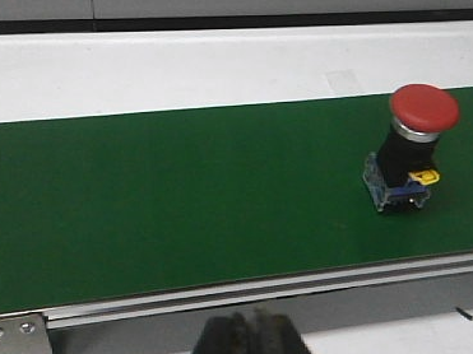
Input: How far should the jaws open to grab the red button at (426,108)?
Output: I'd estimate 3.6 centimeters.
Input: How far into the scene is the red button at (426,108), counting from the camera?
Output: 34.5 centimeters.
